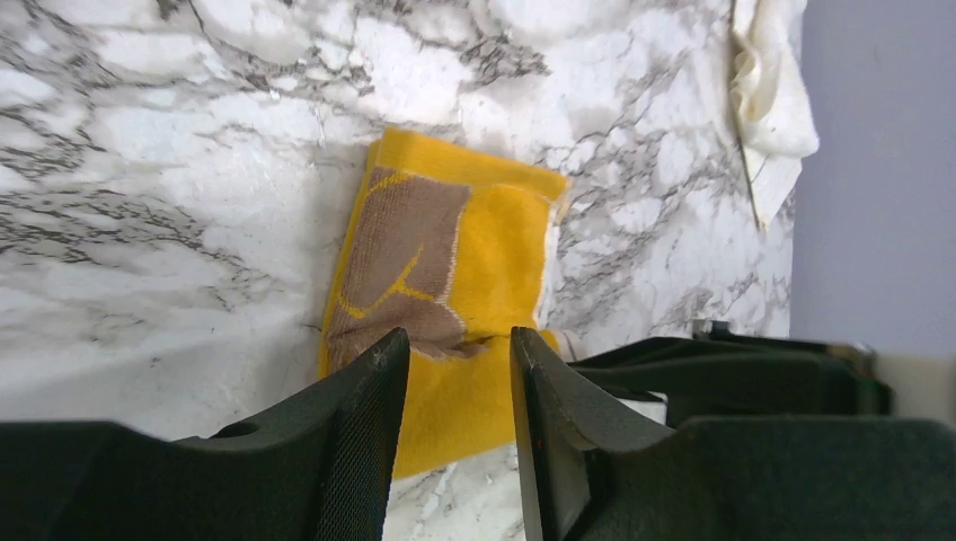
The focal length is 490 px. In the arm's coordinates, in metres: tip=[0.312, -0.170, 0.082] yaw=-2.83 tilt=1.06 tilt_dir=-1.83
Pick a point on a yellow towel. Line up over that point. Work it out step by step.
Yellow towel: pixel (496, 248)
Spot straight below the gripper: (359, 318)
Error right in the image ≈ 0.074 m
Error up in the image ≈ 0.028 m
Image right, in the arm's axes = (cos(yaw), sin(yaw)) = (cos(-2.83), sin(-2.83)) = (-0.952, -0.307)
Image up, in the arm's axes = (-sin(yaw), cos(yaw)) = (0.307, -0.952)
Move = error right × image right + error up × image up = 0.074 × (-0.952, -0.307) + 0.028 × (0.307, -0.952) = (-0.062, -0.049) m
Goal = tip + move = (0.312, -0.170) + (-0.062, -0.049) = (0.250, -0.219) m
Distance to move = √((-0.062)² + (-0.049)²) = 0.079 m
Lined up before the move (within 0.02 m)? 0.079 ≥ 0.02, so no
